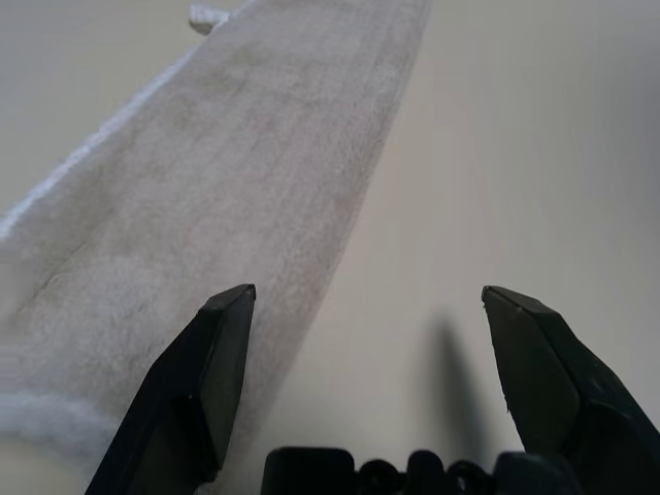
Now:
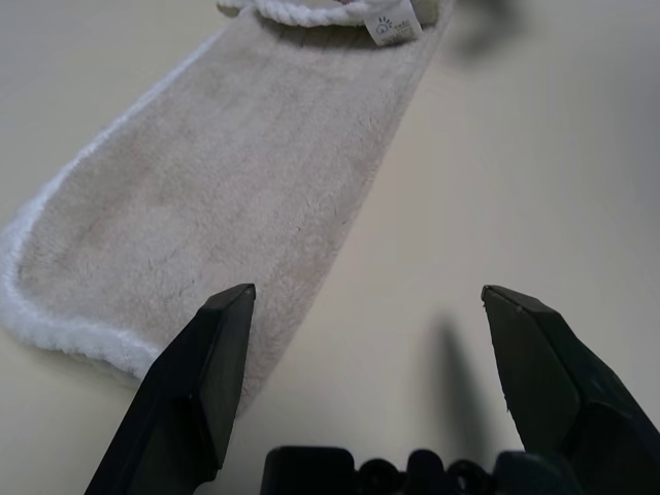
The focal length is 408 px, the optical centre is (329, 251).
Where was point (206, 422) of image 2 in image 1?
on the gripper
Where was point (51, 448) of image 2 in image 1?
out of view
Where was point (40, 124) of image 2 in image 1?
out of view
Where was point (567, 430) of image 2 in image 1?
on the gripper
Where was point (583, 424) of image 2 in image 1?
on the gripper
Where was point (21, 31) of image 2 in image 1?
out of view
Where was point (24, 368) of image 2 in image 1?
out of view
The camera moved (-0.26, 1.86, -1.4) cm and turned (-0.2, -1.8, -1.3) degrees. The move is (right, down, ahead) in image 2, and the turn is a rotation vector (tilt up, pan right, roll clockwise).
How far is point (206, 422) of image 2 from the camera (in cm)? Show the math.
Same point in image 1: it moves with the camera, so can't triangulate
Depth by eye ≈ 8.0 cm
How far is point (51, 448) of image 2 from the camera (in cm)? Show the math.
Same point in image 1: out of view, so can't triangulate
Depth by eye ≈ 13.5 cm
